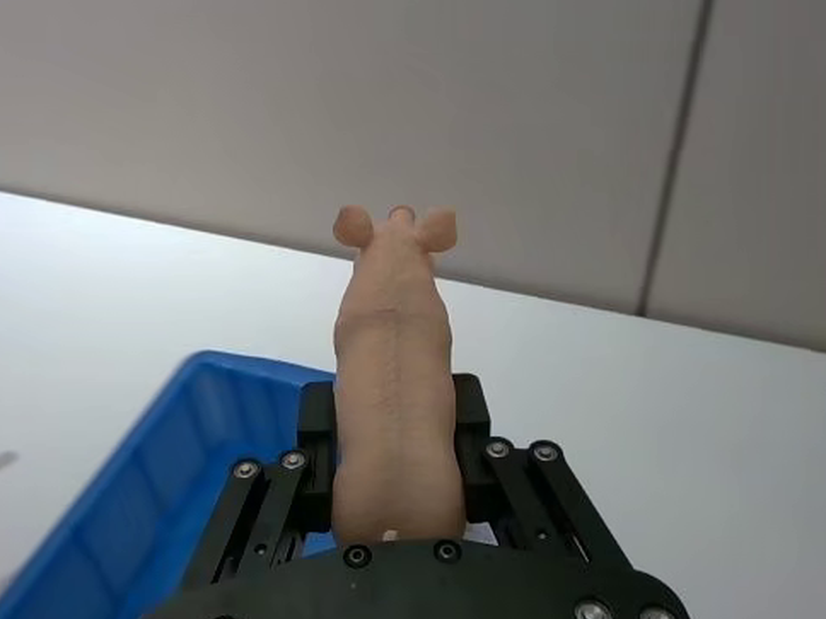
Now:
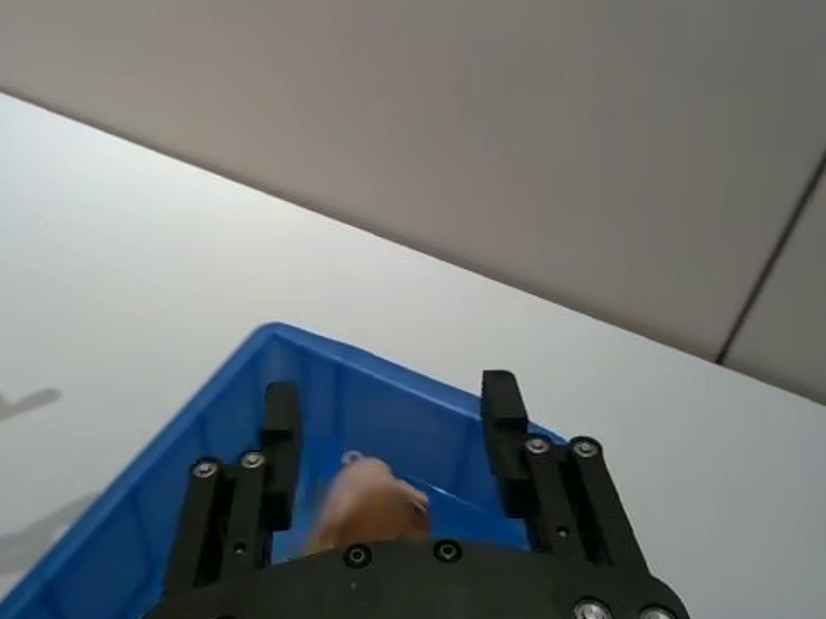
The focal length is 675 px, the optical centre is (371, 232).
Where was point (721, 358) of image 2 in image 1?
[641, 311]
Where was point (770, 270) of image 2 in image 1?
[663, 221]
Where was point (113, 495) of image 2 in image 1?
[57, 536]
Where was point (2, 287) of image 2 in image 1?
out of view
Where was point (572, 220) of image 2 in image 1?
[480, 206]
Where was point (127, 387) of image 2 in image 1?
[80, 437]
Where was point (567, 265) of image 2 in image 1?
[486, 248]
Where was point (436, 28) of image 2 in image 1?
[319, 49]
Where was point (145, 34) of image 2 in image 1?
[59, 98]
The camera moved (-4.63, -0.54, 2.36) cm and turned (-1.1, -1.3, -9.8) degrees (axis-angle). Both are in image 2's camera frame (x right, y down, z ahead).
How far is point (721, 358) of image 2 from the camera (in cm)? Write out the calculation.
In image 1: (641, 311)
Lens distortion: small
Corrected for the turn = (641, 311) rotated by (1.1, 1.3, 9.8) degrees = (642, 345)
Shift in x = 642 - 721 = -79 px
Pixels from centre = 642 - 371 = 271 px
Depth = (focal length * move right - pixels from centre * move ahead) / shift = (675 * (-4.63) - 271 * 2.36) / (-79) = (-3125.25 - 639.56) / (-79) = -3764.81 / (-79) = 47.7 cm
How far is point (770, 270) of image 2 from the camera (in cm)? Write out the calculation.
In image 1: (663, 221)
Lens distortion: small
Corrected for the turn = (663, 221) rotated by (1.1, 1.3, 9.8) degrees = (680, 260)
Shift in x = 680 - 770 = -90 px
Pixels from centre = 680 - 371 = 309 px
Depth = (focal length * move right - pixels from centre * move ahead) / shift = (675 * (-4.63) - 309 * 2.36) / (-90) = (-3125.25 - 729.24) / (-90) = -3854.49 / (-90) = 42.8 cm
